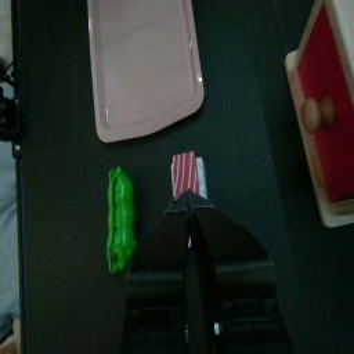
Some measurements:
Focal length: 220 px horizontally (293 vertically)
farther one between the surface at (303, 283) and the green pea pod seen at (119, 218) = the green pea pod seen at (119, 218)
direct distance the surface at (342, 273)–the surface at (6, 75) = 45 cm
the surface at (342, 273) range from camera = 19 cm
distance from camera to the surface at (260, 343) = 6 cm
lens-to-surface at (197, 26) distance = 26 cm
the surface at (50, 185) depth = 28 cm
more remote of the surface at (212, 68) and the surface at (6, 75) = the surface at (6, 75)
